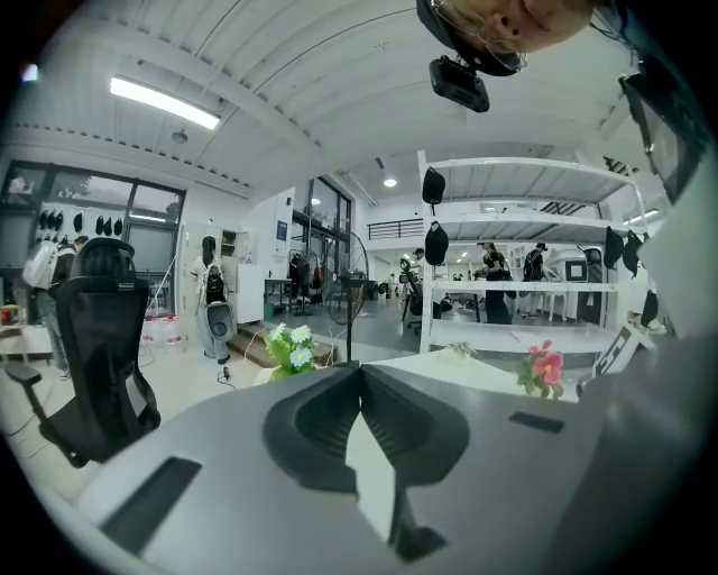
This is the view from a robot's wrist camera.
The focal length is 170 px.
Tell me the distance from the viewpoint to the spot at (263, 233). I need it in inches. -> 127 inches
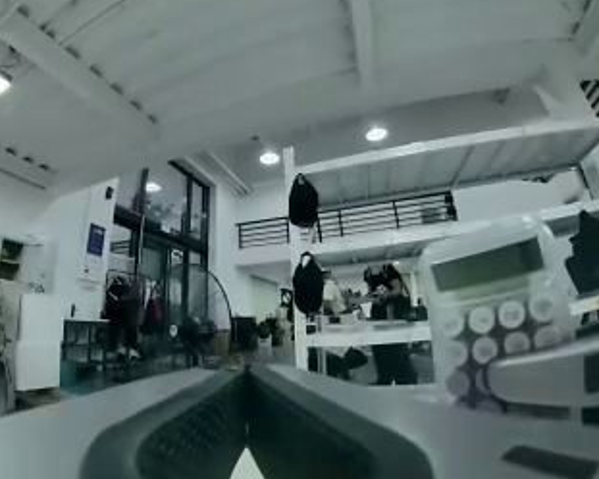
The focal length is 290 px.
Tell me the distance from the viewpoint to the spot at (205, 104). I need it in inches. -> 89 inches
